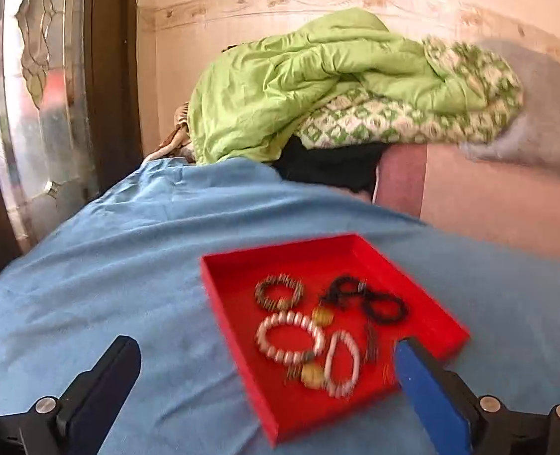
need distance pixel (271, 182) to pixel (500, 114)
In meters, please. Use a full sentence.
Pixel (271, 182) and pixel (500, 114) are 0.546 m apart.
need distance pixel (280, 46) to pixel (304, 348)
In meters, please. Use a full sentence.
Pixel (280, 46) and pixel (304, 348) are 0.732 m apart.
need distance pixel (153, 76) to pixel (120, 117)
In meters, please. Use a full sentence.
Pixel (153, 76) and pixel (120, 117) are 0.217 m apart.
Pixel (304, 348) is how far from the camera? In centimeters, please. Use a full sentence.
Pixel (304, 348) is at a depth of 28.6 cm.
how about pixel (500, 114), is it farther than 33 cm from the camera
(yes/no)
yes
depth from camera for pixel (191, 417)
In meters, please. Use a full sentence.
Pixel (191, 417) has a depth from the camera of 0.207 m.
